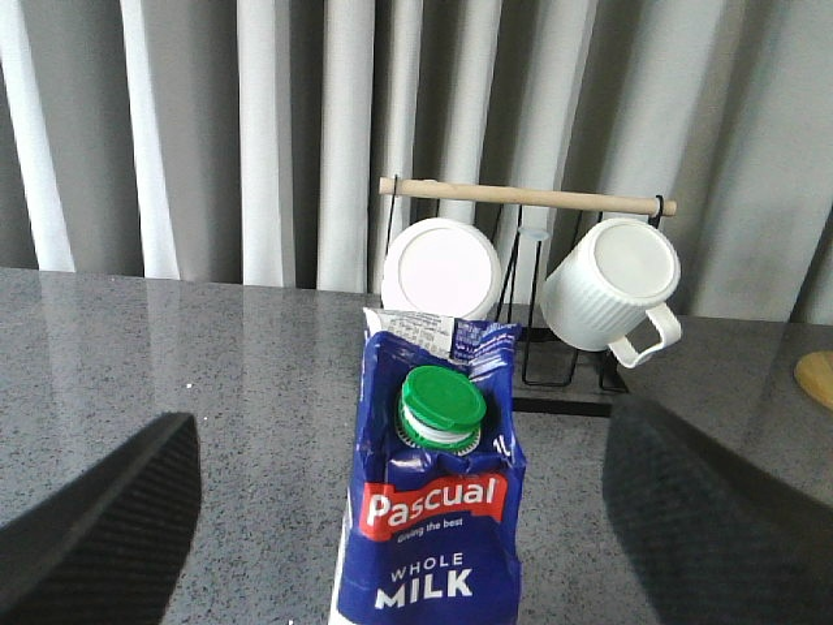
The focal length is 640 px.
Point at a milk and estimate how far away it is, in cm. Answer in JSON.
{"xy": [436, 522], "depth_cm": 22.2}
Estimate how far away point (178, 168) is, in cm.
65.5
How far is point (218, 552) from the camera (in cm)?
38.7
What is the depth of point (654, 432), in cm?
8.8
